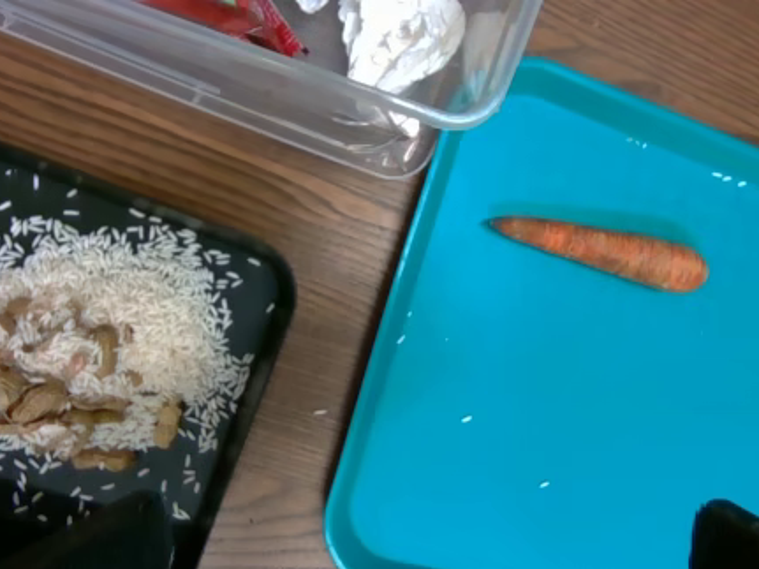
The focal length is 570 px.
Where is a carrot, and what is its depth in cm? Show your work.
Pixel: (648, 261)
Endpoints: (494, 220), (706, 276)
Apparent size = √((706 − 494)² + (276 − 220)²) = 219 px
True size ≈ 12.4 cm
Distance = focal length × true size / apparent size = 570 × 12.4 / 219 = 32.3 cm
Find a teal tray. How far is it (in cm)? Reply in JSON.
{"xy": [585, 402], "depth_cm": 33.8}
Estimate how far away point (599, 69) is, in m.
0.315
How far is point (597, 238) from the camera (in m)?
0.306
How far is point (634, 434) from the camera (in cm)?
34.7
